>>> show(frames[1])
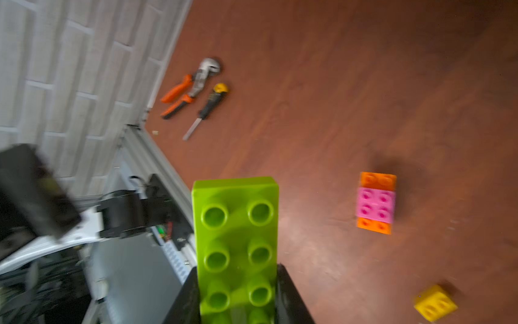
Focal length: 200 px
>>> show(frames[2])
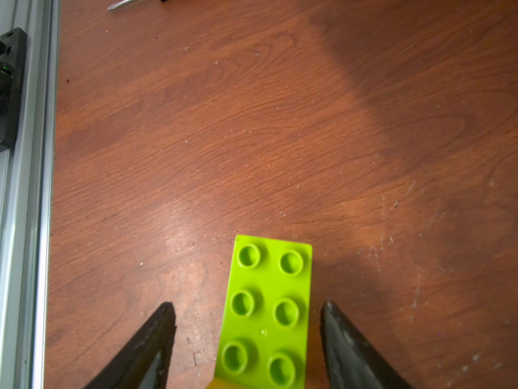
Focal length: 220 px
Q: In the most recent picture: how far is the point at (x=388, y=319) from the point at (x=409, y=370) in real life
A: 0.9 inches
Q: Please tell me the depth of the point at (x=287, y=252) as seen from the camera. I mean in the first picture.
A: 13.8 inches
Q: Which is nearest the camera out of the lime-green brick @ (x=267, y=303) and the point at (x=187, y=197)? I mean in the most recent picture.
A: The lime-green brick @ (x=267, y=303)
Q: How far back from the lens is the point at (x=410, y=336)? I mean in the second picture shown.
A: 4.8 inches
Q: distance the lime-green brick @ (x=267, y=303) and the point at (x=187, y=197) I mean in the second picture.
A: 4.5 inches
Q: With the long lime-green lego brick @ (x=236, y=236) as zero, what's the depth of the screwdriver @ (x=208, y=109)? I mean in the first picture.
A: 13.8 inches
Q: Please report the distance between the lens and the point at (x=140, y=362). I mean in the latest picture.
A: 2.6 inches
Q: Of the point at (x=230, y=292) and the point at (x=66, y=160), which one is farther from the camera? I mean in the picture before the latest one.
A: The point at (x=66, y=160)
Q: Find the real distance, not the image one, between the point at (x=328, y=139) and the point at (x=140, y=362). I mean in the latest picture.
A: 6.3 inches
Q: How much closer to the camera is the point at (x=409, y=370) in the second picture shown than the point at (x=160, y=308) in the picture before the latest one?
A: 15.3 inches
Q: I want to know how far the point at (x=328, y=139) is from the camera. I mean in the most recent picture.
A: 6.6 inches
